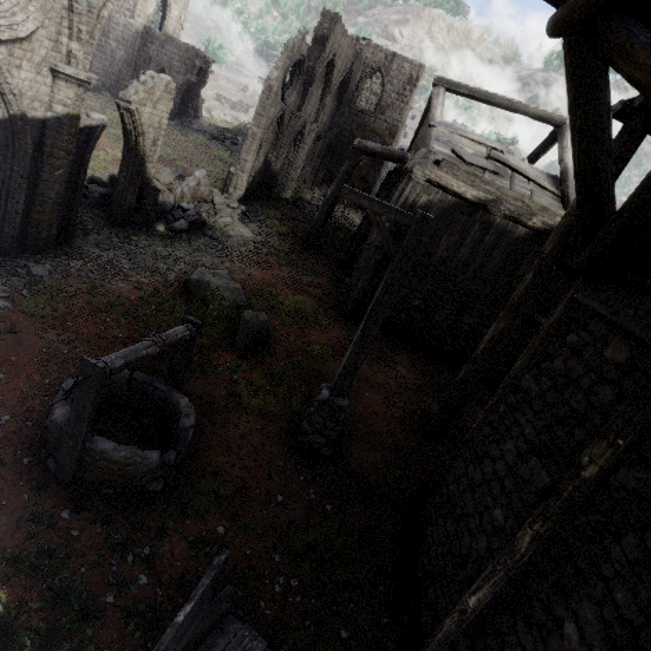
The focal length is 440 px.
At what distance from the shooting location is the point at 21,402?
682cm

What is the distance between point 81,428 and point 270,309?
7.32 m

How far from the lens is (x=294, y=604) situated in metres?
5.92

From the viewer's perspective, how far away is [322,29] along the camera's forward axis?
21.9 meters

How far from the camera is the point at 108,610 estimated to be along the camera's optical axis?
498cm

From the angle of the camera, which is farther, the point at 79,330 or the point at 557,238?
the point at 79,330

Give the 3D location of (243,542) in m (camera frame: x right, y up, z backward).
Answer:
(-1.16, -3.07, -6.34)

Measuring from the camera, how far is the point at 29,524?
540 cm

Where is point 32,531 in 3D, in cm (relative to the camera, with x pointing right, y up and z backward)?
(-349, -245, -535)

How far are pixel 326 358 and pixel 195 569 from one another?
255 inches

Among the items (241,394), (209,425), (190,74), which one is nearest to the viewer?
(209,425)

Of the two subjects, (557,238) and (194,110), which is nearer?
(557,238)

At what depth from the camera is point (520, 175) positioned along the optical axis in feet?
45.6

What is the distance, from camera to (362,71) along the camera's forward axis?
32.3 meters

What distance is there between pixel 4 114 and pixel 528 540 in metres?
11.3

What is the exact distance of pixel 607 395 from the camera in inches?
192

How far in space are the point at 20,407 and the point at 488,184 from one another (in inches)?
499

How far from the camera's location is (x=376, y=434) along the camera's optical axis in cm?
962

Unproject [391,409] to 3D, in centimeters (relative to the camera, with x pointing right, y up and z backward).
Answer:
(158, -198, -1055)

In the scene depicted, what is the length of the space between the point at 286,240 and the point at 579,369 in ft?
47.8

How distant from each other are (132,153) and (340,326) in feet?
25.7

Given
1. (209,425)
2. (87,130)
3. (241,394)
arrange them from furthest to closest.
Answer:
(87,130)
(241,394)
(209,425)
